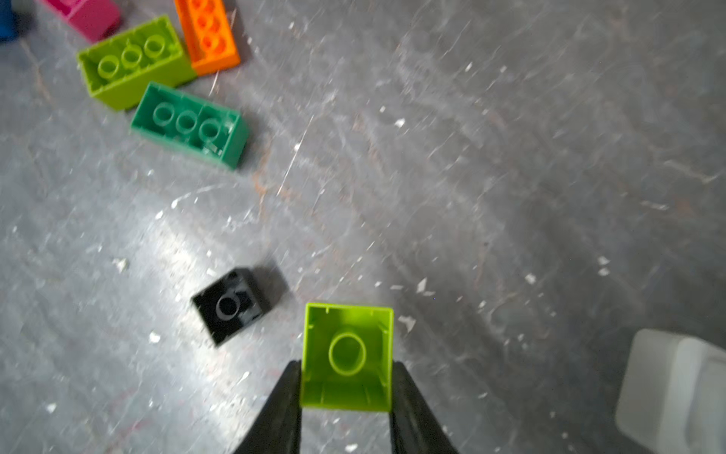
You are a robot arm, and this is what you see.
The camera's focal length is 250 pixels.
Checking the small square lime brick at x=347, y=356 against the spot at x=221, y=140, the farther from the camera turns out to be the spot at x=221, y=140.
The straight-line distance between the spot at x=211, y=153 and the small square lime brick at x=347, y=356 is 0.15m.
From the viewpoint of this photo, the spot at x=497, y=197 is 0.18m away.
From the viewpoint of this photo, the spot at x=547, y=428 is 0.16m away.
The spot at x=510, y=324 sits 0.17m from the camera.
